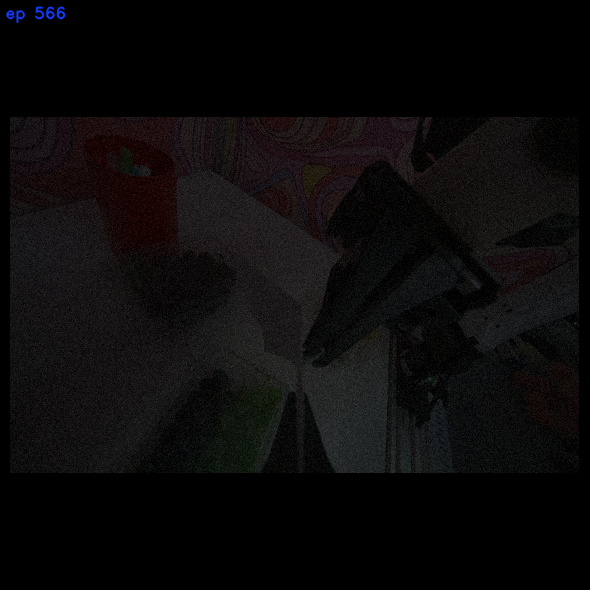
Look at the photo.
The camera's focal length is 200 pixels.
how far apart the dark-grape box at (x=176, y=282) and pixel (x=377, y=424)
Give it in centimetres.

39.3 centimeters.

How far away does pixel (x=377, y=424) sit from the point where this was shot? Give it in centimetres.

34.6 centimeters.

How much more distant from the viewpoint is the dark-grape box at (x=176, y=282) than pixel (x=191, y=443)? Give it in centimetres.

8.3 centimeters.

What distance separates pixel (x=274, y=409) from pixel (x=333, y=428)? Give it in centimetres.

13.1 centimeters.

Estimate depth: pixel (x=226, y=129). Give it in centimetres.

64.1 centimeters.

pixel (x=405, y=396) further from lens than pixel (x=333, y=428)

Yes.

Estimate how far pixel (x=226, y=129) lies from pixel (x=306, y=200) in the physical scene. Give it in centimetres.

33.2 centimeters.

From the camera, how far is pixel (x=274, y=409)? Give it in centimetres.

24.2 centimeters.

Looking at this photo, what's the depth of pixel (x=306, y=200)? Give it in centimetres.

66.2 centimeters.

